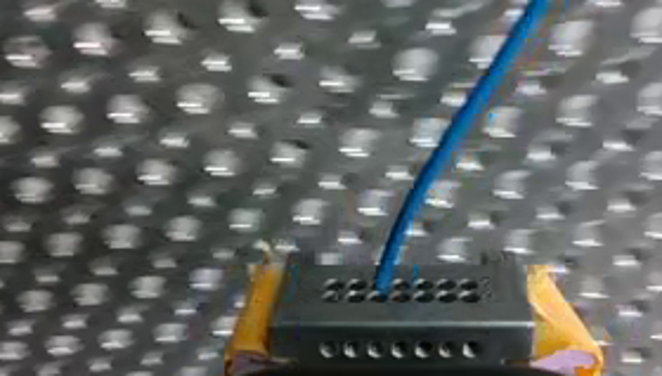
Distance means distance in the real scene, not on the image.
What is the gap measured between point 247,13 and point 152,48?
0.092 feet

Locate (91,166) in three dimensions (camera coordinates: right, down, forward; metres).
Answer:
(-0.069, -0.006, 0.214)

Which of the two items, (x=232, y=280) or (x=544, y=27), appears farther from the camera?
(x=232, y=280)

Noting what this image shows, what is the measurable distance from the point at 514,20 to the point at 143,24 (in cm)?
9.5

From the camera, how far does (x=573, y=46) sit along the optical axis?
176 millimetres

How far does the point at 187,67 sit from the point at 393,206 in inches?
2.73

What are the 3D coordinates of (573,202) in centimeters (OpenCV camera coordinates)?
(7.0, 0.4, 20.0)

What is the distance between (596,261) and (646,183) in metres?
0.029

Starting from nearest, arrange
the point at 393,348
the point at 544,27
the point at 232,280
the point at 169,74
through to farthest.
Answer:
1. the point at 393,348
2. the point at 544,27
3. the point at 169,74
4. the point at 232,280

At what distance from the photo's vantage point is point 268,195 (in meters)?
0.212

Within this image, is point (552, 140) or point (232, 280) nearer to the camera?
point (552, 140)

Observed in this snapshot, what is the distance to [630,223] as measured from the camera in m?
0.201

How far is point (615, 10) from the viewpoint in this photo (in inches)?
6.72

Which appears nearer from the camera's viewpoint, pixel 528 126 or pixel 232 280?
pixel 528 126

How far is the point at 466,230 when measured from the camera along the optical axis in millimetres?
209

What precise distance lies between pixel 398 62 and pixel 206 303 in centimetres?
10.5

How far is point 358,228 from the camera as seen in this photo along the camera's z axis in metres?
0.214

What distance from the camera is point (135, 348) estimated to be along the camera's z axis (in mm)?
252

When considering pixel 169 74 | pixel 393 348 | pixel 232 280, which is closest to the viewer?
pixel 393 348

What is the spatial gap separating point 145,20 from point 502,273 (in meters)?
0.119

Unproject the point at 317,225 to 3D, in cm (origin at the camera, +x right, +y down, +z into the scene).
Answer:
(-0.4, 1.1, 21.5)

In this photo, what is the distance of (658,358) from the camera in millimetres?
226

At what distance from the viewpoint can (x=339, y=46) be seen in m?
0.185
